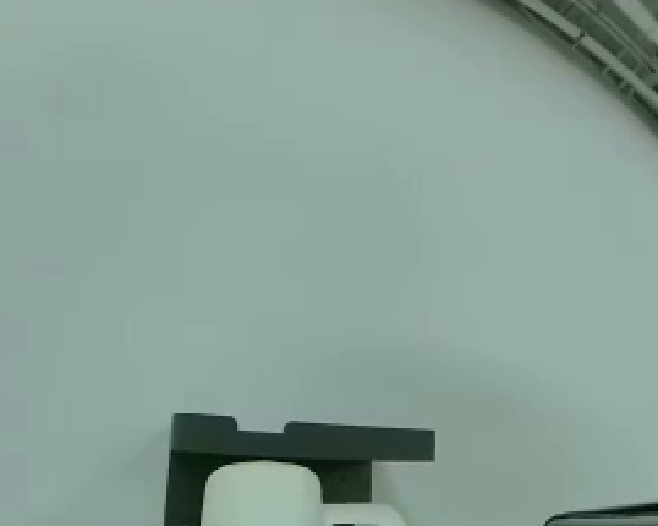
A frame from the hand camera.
> whats closer to the camera the surface at 306,483 or the surface at 265,228
surface at 306,483
> Distance from camera: which is greater, the surface at 529,524 or the surface at 402,155?
surface at 402,155
> In this picture, how far from the camera is the surface at 221,128 in mm? Number only.
390
> I need the actual distance from the surface at 265,228 to the surface at 306,483, not the on-screen one. Report lengths in mm. Number only.
276
